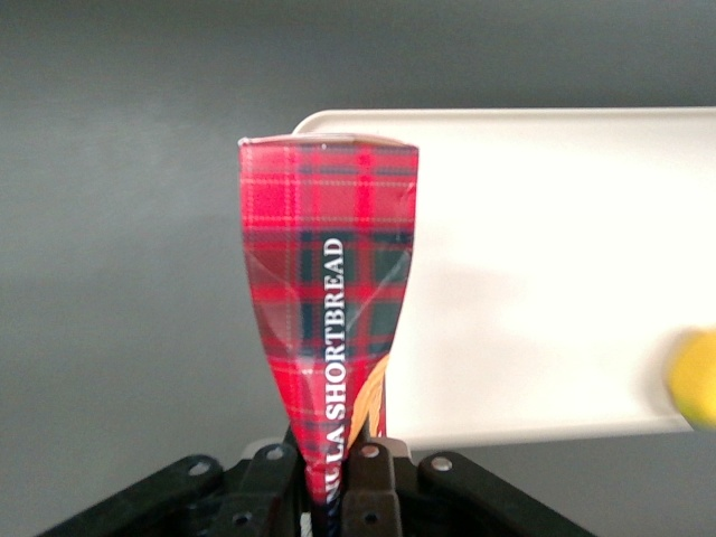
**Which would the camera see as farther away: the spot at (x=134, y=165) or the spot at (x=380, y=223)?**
The spot at (x=134, y=165)

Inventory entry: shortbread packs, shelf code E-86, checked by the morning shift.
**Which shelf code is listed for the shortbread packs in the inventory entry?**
The shelf code listed is E-86.

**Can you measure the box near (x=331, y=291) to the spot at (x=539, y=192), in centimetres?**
About 30.1 centimetres

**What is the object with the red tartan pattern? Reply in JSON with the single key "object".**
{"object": "shortbread package"}

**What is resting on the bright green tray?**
The tray is white, not green; something yellow is on it.

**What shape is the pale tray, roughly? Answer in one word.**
Rectangular

